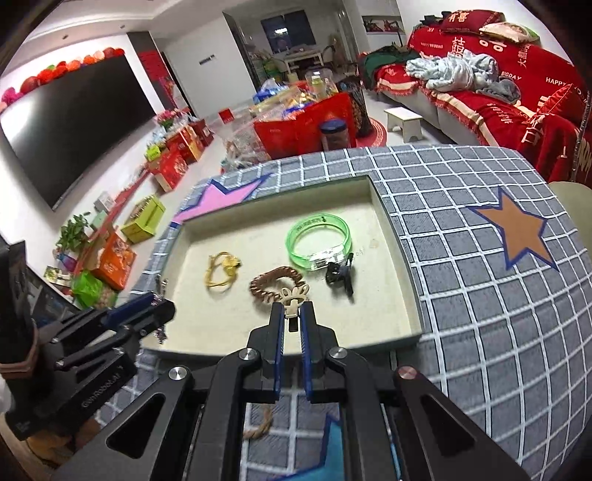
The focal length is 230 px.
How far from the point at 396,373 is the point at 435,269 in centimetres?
17.9

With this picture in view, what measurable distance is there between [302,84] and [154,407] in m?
1.74

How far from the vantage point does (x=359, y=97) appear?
71.7 centimetres

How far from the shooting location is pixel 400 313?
184 mm

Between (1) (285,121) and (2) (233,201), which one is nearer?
(2) (233,201)

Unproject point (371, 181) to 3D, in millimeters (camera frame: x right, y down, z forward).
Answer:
(101, -88, 260)

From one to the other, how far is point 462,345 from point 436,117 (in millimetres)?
1539

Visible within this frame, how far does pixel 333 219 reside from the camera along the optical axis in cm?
26.6

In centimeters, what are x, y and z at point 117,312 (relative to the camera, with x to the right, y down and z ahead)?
(-14.2, 4.9, 14.3)

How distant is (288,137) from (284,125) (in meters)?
0.04

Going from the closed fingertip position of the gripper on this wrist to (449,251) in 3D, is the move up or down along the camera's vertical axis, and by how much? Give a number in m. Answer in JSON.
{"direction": "up", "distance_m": 0.038}

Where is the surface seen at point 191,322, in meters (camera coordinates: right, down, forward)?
(-0.118, 0.083, 0.245)

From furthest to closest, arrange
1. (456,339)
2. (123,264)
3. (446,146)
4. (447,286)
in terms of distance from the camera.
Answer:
(123,264) > (446,146) > (447,286) > (456,339)

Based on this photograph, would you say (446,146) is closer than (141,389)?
No

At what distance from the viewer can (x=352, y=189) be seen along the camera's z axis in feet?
0.93

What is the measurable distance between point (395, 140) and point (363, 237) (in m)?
1.54

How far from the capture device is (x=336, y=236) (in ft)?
0.86

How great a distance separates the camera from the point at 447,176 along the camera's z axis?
276mm

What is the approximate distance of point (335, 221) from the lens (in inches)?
10.50

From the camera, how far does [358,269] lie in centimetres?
22.6

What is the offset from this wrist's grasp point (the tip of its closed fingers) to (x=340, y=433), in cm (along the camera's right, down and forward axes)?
(3.9, 10.7, 0.7)

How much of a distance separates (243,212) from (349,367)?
0.916 feet

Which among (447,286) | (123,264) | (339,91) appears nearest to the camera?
(447,286)

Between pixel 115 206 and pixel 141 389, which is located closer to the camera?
pixel 141 389

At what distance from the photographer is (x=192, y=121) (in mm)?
2385

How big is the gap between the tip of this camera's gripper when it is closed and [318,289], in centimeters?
10.0

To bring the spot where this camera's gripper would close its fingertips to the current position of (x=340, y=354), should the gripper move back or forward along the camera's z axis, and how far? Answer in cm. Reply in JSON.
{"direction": "back", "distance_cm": 5.4}
